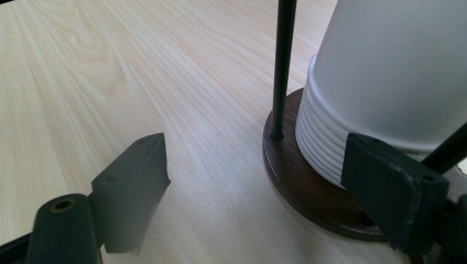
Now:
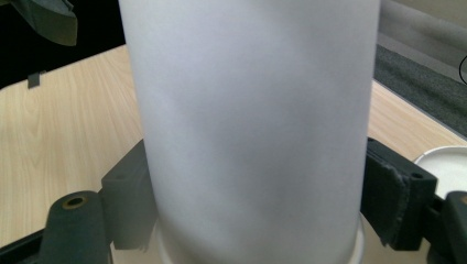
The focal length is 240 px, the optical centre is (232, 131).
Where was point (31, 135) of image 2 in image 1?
out of view
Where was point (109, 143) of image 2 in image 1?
[23, 110]
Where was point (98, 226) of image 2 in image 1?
on the gripper
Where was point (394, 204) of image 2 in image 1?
on the gripper
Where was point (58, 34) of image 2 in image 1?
moved
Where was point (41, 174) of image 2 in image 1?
out of view
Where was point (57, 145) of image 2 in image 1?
out of view
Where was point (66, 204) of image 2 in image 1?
on the gripper
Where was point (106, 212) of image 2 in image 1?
on the gripper
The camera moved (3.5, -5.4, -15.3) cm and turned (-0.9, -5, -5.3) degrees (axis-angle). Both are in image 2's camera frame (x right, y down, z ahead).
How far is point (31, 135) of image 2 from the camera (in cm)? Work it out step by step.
Same point in image 1: out of view, so can't triangulate
Depth by eye ≈ 38.8 cm
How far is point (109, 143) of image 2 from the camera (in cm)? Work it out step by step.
Same point in image 1: (23, 110)
Lens distortion: small
Corrected for the turn = (23, 110) rotated by (0.9, 5, 5.3) degrees = (60, 91)
Shift in y = 91 - 143 = -52 px
Pixels from centre = 91 - 131 = -40 px
Depth = (focal length · move down - pixels from centre · move ahead) / shift = (240 · (-5.4) - (-40) · (-15.3)) / (-52) = (-1296 - 612) / (-52) = -1908 / (-52) = 36.7 cm
